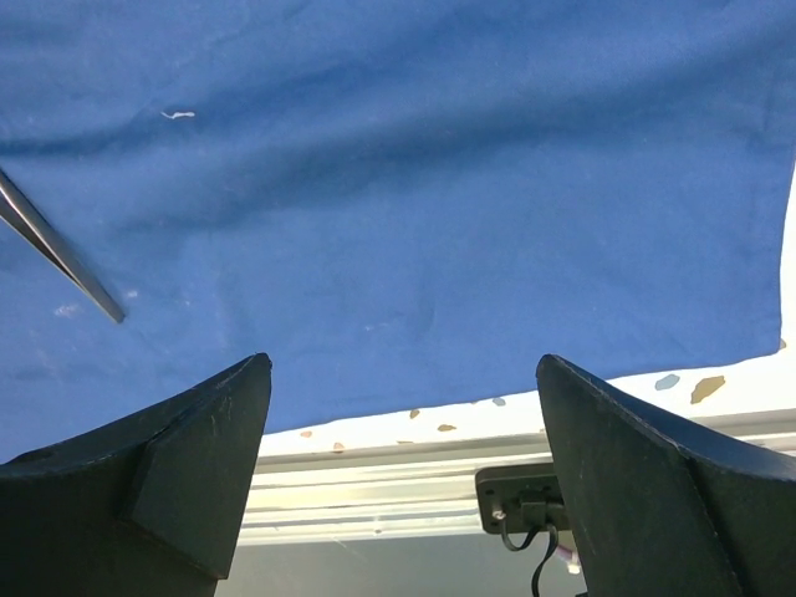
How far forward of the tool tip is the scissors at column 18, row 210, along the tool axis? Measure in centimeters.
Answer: 10.0 cm
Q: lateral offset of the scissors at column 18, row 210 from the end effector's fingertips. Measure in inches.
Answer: left by 7.3 in
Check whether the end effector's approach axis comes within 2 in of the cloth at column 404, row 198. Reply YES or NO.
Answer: YES
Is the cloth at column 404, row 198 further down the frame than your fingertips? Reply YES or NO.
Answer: NO
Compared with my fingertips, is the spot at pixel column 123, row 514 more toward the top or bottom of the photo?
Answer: bottom
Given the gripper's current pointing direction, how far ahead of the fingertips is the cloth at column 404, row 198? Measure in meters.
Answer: 0.108 m
